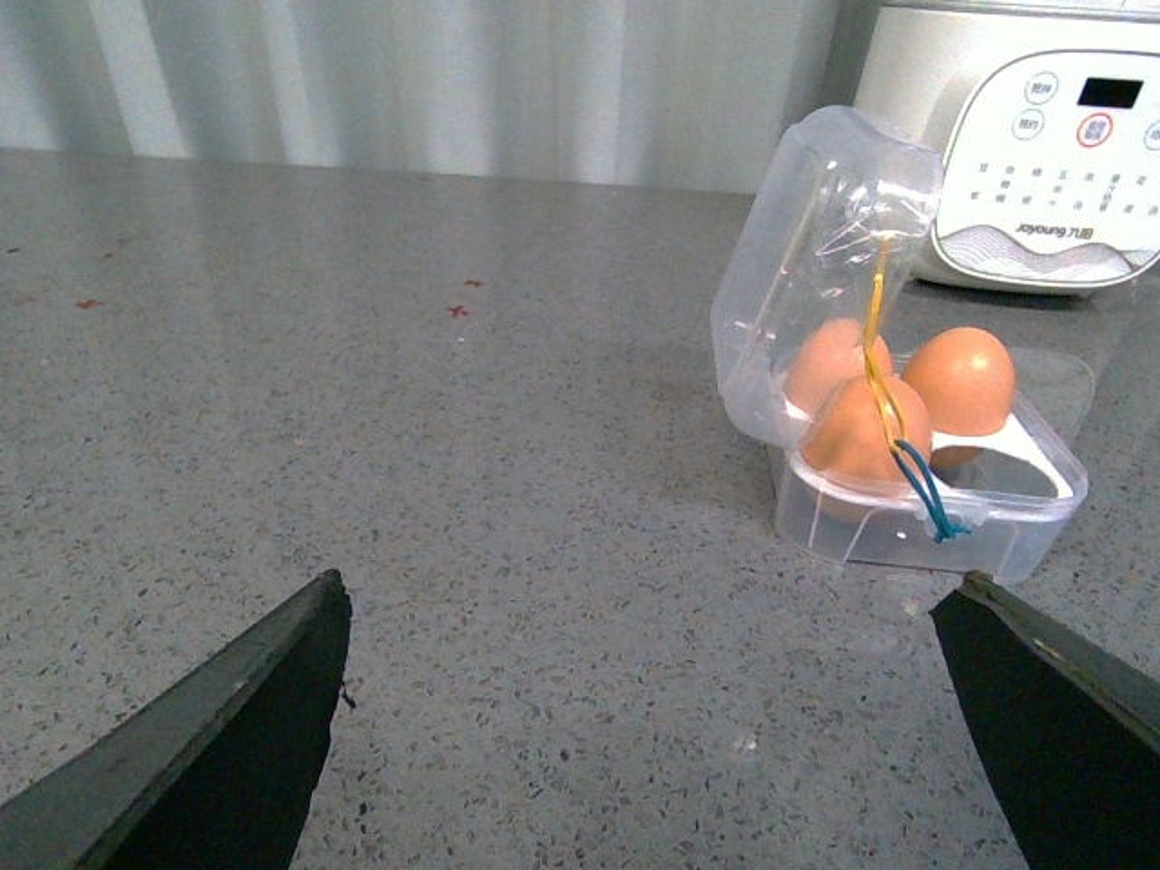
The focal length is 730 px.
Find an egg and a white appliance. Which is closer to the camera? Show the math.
Egg: pixel (961, 372), depth ~ 27.4 cm
White appliance: pixel (1034, 95), depth ~ 42.1 cm
Comparison: 27.4 < 42.1
Answer: egg
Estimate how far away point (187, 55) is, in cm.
68.0
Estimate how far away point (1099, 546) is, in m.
0.276
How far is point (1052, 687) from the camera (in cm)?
8.0
